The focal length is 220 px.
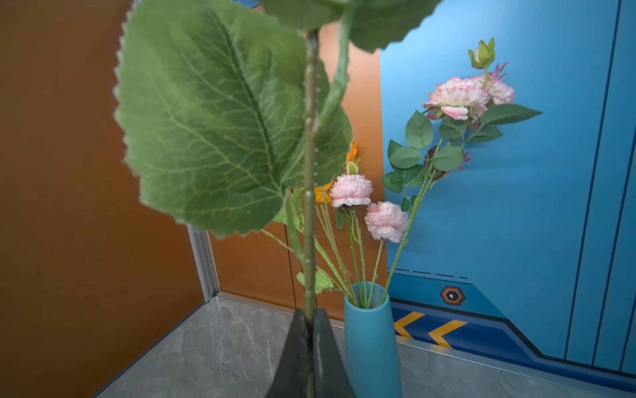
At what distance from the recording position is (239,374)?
493mm

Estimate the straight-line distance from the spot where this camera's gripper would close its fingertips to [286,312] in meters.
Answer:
0.633

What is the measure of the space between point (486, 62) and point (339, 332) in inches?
23.50

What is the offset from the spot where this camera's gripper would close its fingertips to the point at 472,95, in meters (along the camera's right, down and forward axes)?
(0.202, -0.163, 0.182)

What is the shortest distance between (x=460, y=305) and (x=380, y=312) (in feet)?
0.925

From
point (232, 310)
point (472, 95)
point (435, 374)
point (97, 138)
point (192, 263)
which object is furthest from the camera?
point (192, 263)

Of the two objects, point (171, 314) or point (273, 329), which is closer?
point (273, 329)

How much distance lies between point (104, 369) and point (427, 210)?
0.854m

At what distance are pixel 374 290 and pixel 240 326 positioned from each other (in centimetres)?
43.3

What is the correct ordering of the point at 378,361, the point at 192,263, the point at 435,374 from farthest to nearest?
the point at 192,263 > the point at 435,374 > the point at 378,361

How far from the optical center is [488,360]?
471 millimetres

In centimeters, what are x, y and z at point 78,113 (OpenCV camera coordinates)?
(-53.1, -16.8, 51.0)

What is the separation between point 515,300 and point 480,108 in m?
0.398

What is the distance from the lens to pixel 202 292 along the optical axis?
2.645 feet

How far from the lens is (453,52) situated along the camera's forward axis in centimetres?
39.5

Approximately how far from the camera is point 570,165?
0.367 meters

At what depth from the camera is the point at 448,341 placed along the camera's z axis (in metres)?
0.519

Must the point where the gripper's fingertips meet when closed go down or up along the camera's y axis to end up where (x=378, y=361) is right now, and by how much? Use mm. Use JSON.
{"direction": "down", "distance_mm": 193}

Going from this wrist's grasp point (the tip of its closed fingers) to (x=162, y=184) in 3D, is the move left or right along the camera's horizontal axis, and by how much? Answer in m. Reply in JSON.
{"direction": "left", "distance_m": 0.034}

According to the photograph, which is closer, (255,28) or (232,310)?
(255,28)

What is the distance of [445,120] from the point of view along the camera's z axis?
288 millimetres

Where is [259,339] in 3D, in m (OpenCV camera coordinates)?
(-0.133, 0.357, 0.580)

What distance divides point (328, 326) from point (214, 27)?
0.306ft

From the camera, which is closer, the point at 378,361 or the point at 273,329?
the point at 378,361

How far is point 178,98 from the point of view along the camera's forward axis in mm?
54

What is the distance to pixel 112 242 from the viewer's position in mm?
569

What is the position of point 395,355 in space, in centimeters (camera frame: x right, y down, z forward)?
(13.6, 24.5, 35.8)
